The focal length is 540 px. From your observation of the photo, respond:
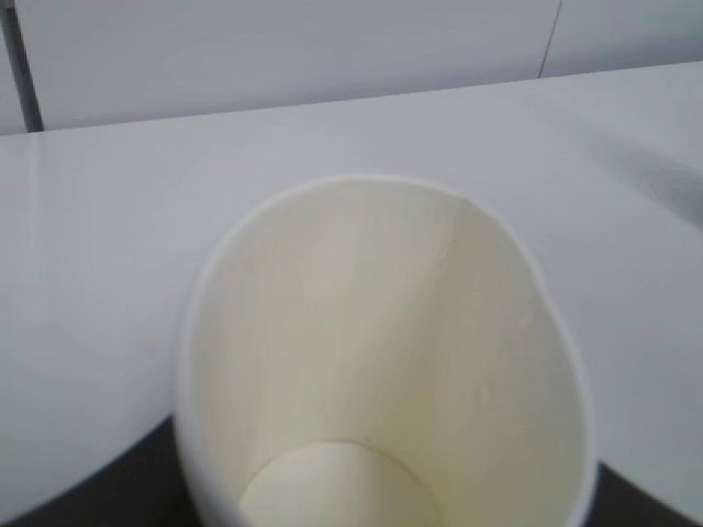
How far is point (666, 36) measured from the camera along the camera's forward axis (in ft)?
1.857

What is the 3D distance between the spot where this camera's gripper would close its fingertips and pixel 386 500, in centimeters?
4.8

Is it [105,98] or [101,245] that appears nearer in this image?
[101,245]

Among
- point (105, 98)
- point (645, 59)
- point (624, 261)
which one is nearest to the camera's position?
point (624, 261)

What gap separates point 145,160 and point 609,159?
0.926 ft

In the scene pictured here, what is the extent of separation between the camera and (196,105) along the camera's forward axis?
13.52 inches

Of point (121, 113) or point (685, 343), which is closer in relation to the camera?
point (685, 343)

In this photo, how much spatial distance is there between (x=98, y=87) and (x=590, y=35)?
424 mm

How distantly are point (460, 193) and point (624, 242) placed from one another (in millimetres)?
84

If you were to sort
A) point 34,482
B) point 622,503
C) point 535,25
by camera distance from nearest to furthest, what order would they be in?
point 622,503
point 34,482
point 535,25

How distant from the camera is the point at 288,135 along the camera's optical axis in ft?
1.080

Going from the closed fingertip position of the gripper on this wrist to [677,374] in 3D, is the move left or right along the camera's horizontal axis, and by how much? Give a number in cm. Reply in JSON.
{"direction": "right", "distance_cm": 11.7}

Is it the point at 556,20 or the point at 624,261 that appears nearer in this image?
the point at 624,261

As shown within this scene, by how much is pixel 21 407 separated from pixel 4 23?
0.208 metres

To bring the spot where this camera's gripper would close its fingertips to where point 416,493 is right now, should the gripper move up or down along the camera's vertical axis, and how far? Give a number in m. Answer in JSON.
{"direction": "down", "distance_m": 0.037}

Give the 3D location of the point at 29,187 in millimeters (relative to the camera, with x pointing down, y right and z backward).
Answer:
(-27, -149, -252)

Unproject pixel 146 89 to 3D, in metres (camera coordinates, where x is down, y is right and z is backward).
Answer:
(-0.092, -0.121, -0.322)

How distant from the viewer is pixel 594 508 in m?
0.069

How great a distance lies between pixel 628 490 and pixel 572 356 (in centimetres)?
13.5

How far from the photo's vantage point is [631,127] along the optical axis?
40.0 centimetres

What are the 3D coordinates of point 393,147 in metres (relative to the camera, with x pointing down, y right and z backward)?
(-0.060, 0.026, -0.331)

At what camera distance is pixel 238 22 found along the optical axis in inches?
12.91

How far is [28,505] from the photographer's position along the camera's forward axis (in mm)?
136

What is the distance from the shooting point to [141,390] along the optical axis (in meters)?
0.168

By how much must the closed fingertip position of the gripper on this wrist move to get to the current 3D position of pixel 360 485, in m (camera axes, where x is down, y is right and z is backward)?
(0.035, 0.000, -0.030)

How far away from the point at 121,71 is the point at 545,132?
27.4cm

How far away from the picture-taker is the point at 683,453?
0.562 ft
